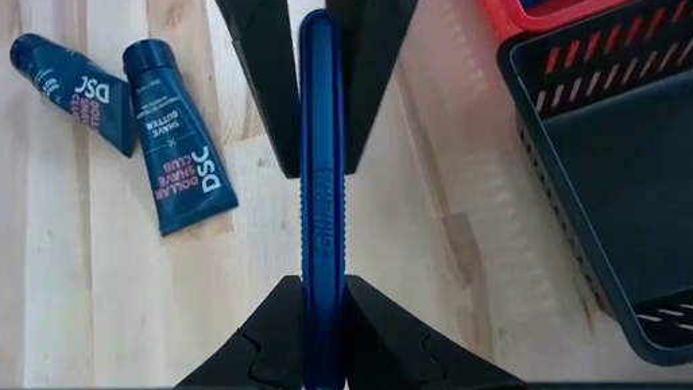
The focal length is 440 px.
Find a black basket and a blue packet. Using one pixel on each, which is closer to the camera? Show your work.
Black basket: pixel (615, 78), depth: about 18.0 cm
Blue packet: pixel (192, 189), depth: about 23.4 cm
Compare the depths: 18.0 < 23.4
Closer to the camera: black basket
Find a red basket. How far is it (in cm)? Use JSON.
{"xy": [564, 14], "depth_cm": 14.8}
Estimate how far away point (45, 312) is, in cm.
24.8
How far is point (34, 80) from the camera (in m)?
0.258
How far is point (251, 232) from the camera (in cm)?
22.5
